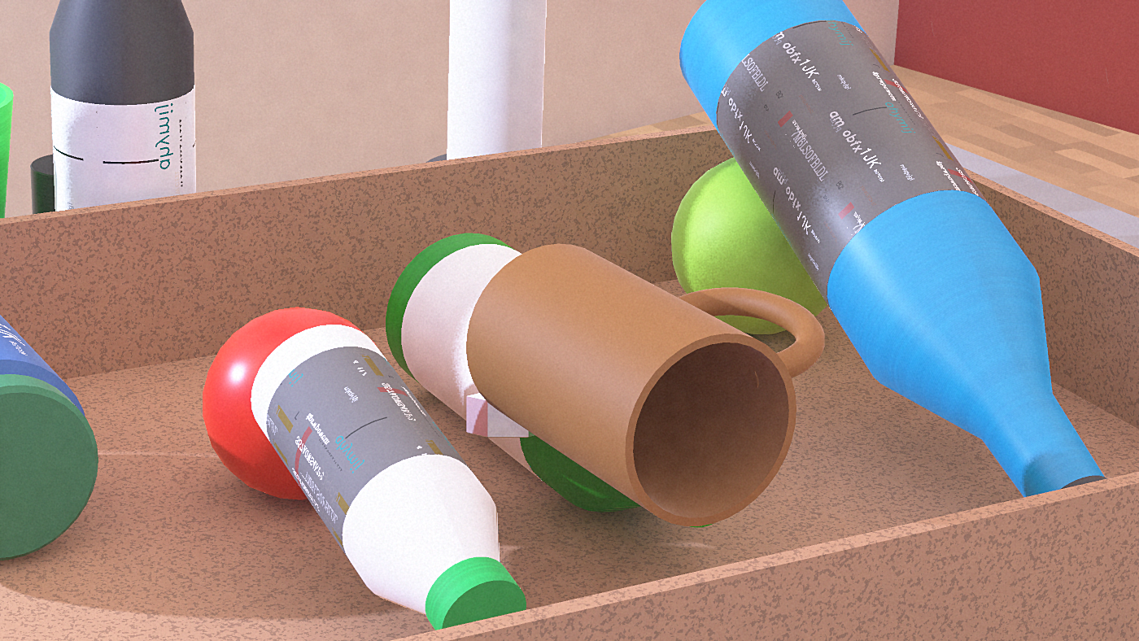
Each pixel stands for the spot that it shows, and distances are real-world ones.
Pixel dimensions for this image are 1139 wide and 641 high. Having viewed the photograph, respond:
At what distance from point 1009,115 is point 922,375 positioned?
3793mm

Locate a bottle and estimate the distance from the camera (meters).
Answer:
(384,477), 0.857 meters

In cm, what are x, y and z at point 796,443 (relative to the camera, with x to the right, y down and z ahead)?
(9.2, 5.0, 105.8)

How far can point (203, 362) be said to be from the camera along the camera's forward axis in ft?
3.658

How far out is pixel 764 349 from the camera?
849 millimetres

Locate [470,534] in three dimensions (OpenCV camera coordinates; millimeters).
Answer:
(-32, 70, 846)

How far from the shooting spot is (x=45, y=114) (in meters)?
3.692

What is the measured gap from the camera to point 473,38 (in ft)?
4.030

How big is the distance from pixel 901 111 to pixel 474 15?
0.251m

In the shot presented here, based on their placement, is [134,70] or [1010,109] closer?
[134,70]

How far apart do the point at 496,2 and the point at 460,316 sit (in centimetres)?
24.4

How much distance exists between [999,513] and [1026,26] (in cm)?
403.2

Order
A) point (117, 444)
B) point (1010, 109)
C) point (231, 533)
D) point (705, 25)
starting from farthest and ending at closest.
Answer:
point (1010, 109) > point (705, 25) > point (117, 444) > point (231, 533)

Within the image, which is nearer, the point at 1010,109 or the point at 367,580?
the point at 367,580

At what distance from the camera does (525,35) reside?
123.0cm

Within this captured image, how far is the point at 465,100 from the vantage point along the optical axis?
1242mm

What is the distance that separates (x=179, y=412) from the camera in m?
1.064

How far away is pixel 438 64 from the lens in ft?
13.740
